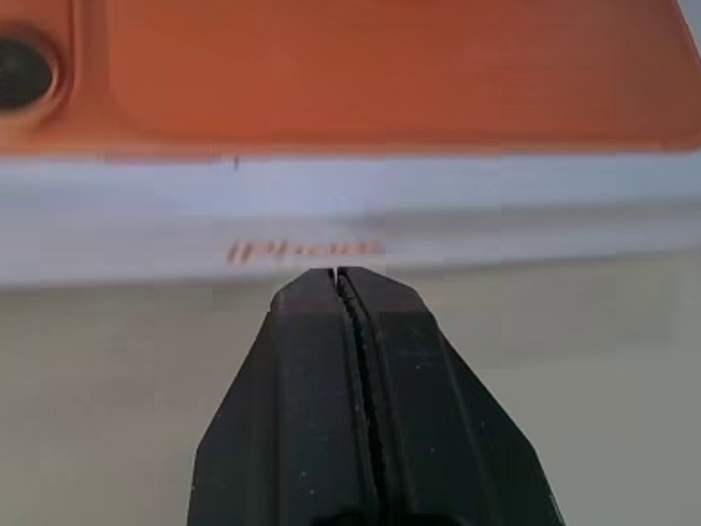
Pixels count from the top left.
Tell me the distance from the viewpoint to the point at [406, 447].
Answer: 63 mm
Taking 60 mm as the threshold, is the point at [321, 0] beyond it from the camera? (yes/no)
Answer: yes
How far does the point at [552, 181] lie from the point of view of this shot?
Answer: 116 mm
Estimate the distance between the camera and the point at [137, 168].
Answer: 93 mm
